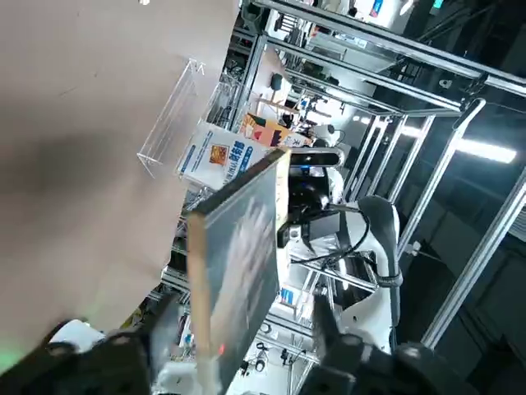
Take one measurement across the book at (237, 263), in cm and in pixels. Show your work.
Physical size ≈ 17.7 cm
Opposite edges: (236, 371), (239, 175)
Size in the image = sqrt((239 - 236)^2 + (371 - 175)^2) = 196 px
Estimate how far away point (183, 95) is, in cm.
91.9
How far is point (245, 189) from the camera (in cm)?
25.8
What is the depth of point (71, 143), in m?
0.54
